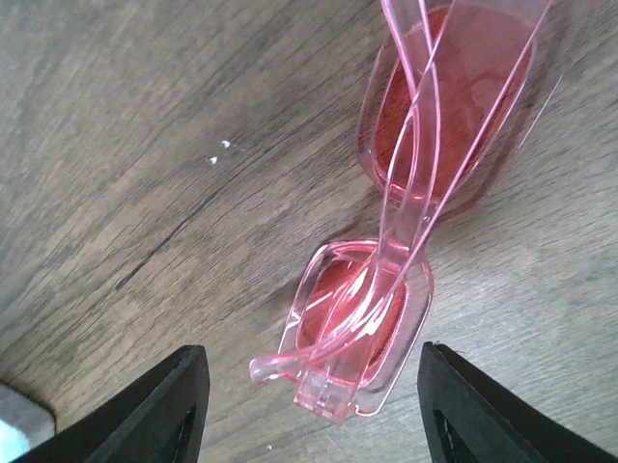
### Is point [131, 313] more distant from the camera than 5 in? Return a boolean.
True

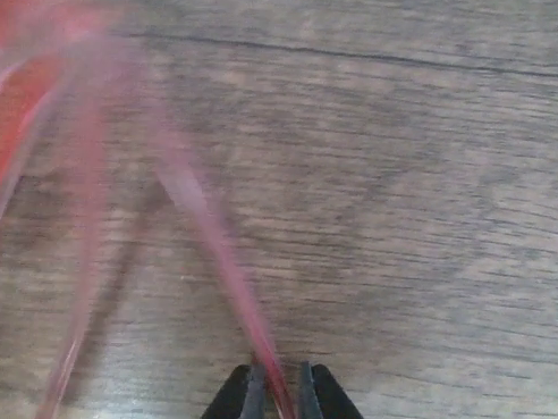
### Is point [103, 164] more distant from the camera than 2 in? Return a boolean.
True

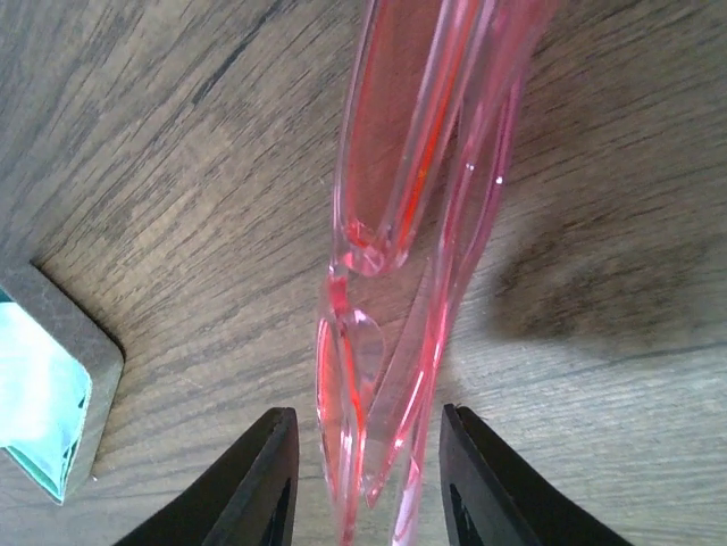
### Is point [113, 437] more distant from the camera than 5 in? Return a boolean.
True

